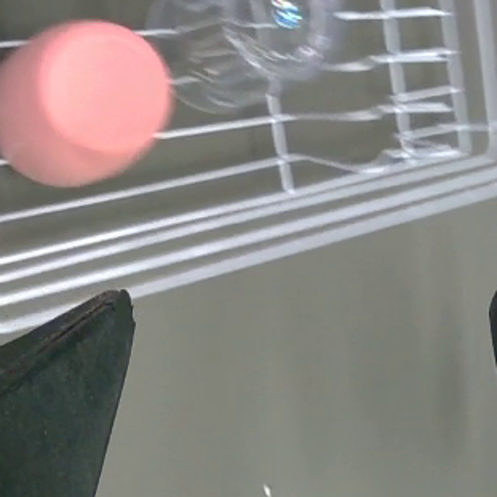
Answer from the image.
Question: Does the plain pink tumbler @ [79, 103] span less than 9.6 cm in width? Yes or no?
Answer: Yes

Question: As the image shows it, is the plain pink tumbler left or right of the rack @ [419, 127]?
Answer: left

Question: camera-relative depth of the plain pink tumbler versus the rack @ [419, 127]: closer or farther?
Answer: closer

